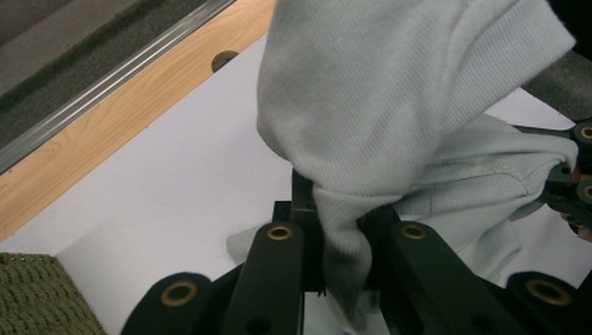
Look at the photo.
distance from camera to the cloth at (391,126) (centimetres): 7.6
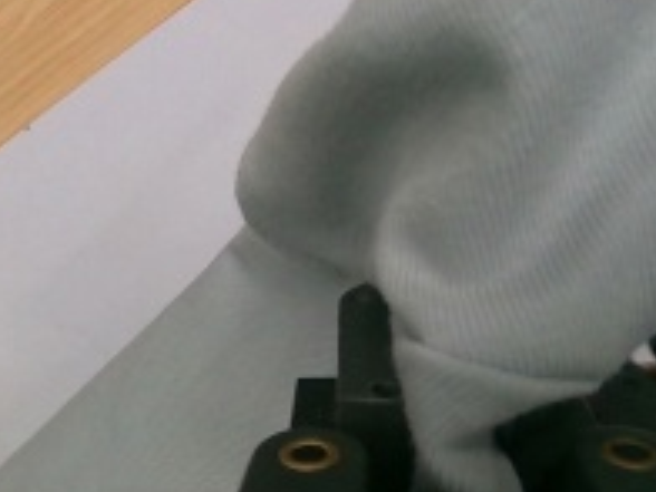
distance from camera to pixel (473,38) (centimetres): 8.1
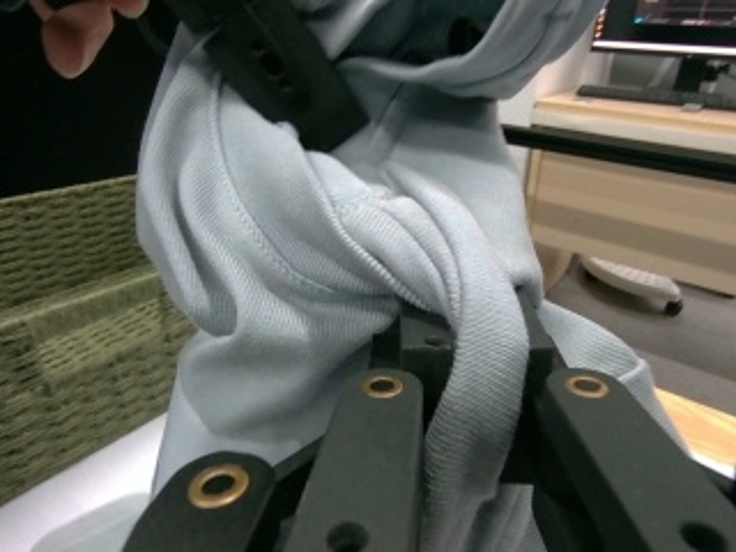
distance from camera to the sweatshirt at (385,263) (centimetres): 9.2
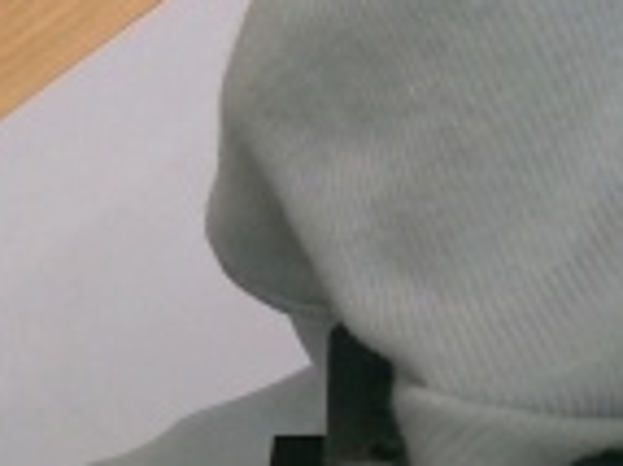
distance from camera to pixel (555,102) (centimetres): 8.2
